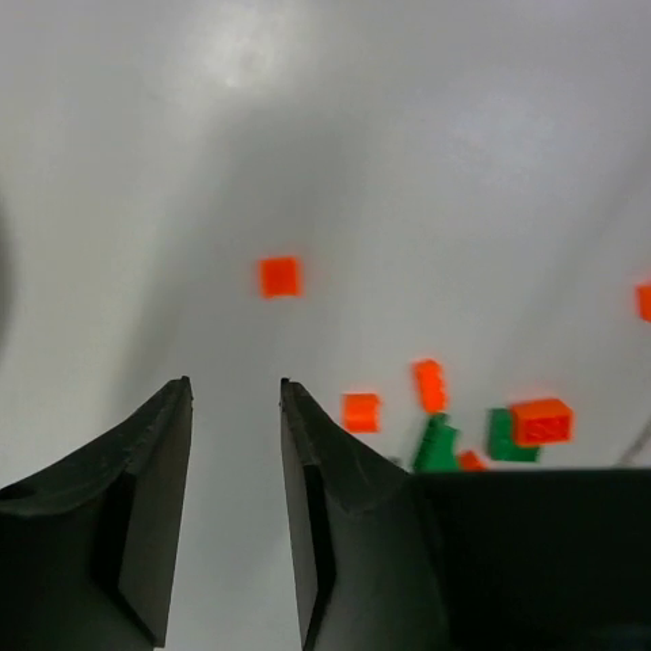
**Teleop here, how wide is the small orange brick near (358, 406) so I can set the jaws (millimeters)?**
Somewhere near 16 millimeters.

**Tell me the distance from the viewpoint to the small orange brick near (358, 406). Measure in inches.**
Its depth is about 9.7 inches.

